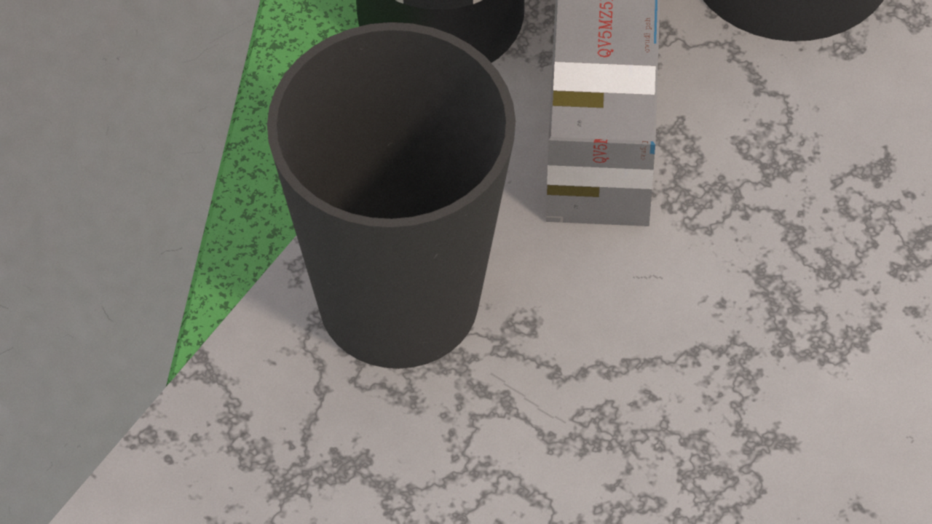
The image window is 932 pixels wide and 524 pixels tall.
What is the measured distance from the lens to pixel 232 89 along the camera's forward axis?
1956 millimetres

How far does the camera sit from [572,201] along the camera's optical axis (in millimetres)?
1127

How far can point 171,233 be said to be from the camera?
6.242ft

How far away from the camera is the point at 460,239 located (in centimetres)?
103.7

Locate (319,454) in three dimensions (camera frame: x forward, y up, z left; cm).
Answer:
(109.1, -6.3, 4.8)

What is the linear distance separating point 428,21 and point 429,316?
12.1 centimetres

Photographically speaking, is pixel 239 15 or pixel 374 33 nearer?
pixel 374 33

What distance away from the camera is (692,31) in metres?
1.18

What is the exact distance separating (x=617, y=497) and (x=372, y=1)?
0.20 m

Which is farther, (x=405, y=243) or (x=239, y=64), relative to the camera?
(x=239, y=64)

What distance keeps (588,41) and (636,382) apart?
0.379 ft

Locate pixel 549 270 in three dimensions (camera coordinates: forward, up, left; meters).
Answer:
(1.129, -0.003, -0.028)

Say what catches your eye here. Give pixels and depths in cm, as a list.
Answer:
- cup [393, 159]: 110.2 cm

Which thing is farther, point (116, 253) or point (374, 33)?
point (116, 253)

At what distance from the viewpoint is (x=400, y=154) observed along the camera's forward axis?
3.610 ft

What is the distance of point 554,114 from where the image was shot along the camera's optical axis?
3.613ft

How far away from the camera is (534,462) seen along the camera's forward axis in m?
1.09

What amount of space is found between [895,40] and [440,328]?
0.689 feet
